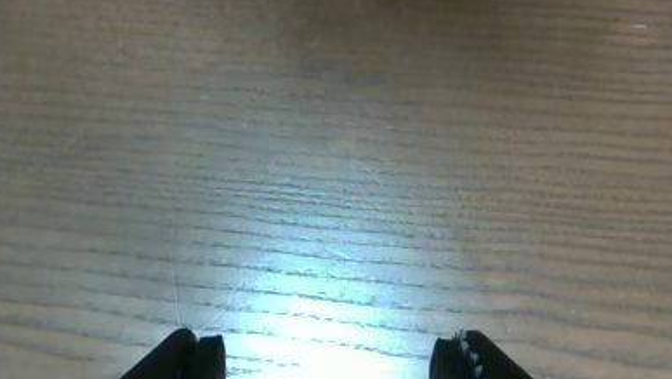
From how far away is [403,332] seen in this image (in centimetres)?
20.6

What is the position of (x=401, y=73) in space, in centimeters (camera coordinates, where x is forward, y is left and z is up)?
(18.4, -2.2, 3.8)

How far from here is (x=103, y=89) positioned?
18.2 cm

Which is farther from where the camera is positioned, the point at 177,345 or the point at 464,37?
the point at 464,37

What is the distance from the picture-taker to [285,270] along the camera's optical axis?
19.9cm

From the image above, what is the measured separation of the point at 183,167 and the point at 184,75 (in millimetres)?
31

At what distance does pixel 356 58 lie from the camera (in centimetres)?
18.2

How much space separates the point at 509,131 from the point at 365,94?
5.0 cm

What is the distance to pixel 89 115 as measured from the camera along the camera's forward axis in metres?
0.18

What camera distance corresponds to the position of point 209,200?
0.631ft

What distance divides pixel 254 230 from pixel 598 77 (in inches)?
4.98

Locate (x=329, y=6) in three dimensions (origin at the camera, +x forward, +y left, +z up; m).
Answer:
(0.178, 0.002, 0.059)

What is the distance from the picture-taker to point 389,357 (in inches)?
8.21

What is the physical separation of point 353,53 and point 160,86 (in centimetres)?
6.4

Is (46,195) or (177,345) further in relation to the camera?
(46,195)

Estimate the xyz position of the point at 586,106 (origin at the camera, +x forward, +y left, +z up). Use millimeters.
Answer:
(189, -84, 28)

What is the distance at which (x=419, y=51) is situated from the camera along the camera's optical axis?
0.18m

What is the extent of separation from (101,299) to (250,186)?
6.8 centimetres

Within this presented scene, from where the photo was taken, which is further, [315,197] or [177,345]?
[315,197]

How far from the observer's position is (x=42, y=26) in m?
0.18

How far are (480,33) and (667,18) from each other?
6.2 centimetres
